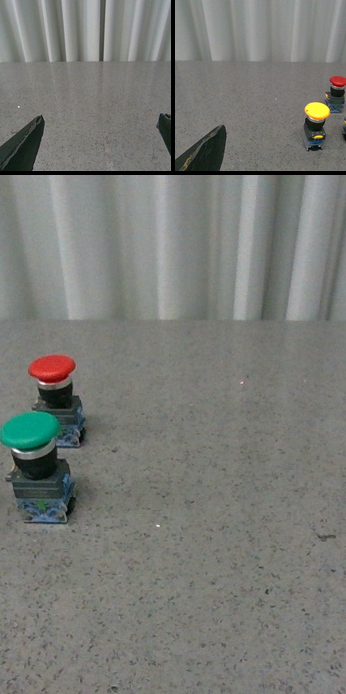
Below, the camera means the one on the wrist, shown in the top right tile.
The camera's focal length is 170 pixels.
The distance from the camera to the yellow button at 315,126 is 25.2 cm.
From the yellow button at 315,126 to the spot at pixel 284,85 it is 24.5 cm.
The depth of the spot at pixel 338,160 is 24.9 cm.
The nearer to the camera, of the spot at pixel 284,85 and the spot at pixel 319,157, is the spot at pixel 319,157.
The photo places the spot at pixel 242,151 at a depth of 28.1 cm.
